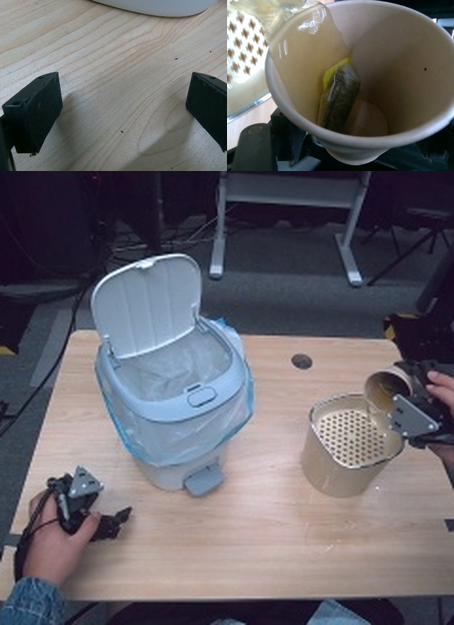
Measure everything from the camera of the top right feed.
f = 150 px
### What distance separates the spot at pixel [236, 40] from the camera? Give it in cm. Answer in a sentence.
That's 13.2 cm.

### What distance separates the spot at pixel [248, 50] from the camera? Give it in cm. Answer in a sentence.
That's 14.2 cm.

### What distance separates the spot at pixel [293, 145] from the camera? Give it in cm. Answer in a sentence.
That's 7.3 cm.

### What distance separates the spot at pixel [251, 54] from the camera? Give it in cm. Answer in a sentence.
That's 14.5 cm.

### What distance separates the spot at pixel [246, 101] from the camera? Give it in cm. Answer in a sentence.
That's 12.6 cm.

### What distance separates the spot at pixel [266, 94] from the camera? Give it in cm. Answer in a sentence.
That's 13.7 cm.

